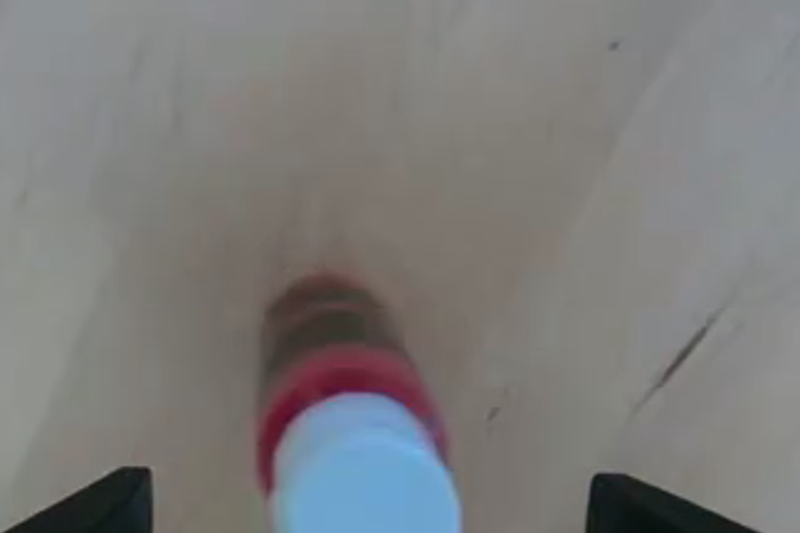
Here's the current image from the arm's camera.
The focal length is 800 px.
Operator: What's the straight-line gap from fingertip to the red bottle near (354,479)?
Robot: 0.005 metres.
